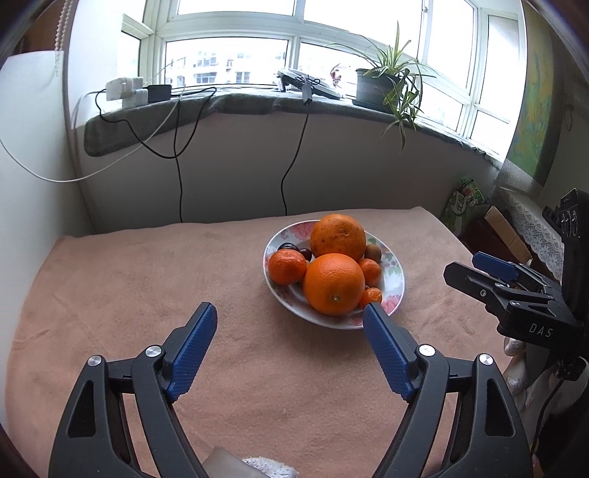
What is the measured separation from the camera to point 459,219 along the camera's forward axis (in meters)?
0.697

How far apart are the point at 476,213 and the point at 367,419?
867mm

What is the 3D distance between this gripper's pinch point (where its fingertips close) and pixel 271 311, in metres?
0.124

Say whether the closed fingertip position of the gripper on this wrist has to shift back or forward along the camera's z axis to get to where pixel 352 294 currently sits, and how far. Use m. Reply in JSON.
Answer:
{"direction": "forward", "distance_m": 0.072}

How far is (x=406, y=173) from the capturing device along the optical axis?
0.593 metres

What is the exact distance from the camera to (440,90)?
44.64 inches

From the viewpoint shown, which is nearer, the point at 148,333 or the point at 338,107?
the point at 148,333

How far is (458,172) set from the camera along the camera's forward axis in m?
0.653

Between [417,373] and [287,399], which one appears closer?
[417,373]

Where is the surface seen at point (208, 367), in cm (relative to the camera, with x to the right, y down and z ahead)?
(-7.9, 12.0, 18.6)

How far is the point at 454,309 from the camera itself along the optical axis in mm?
257

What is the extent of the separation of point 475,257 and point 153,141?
1.799 ft

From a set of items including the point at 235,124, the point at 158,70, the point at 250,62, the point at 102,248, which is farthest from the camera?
the point at 250,62

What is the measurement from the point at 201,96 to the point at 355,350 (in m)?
0.493

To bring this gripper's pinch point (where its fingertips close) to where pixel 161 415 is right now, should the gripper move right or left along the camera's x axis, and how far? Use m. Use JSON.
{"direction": "left", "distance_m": 0.036}

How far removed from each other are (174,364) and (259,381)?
5.71 inches

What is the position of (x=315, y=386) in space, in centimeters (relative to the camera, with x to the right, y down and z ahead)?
(2.4, 13.3, 18.0)

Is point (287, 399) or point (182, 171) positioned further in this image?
point (182, 171)

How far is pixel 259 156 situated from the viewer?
447mm

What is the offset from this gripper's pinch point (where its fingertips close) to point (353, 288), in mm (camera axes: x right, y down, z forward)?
(60, 6, 72)

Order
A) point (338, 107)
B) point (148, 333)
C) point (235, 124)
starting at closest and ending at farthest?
point (148, 333) → point (235, 124) → point (338, 107)

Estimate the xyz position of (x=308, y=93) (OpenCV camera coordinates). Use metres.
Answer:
(0.038, -0.311, 0.391)

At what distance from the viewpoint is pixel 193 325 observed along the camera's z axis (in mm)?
88

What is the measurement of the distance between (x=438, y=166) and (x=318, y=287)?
694 millimetres

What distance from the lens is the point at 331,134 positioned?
46.2 cm

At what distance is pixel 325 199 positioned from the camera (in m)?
0.568

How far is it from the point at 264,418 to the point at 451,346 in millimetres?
236
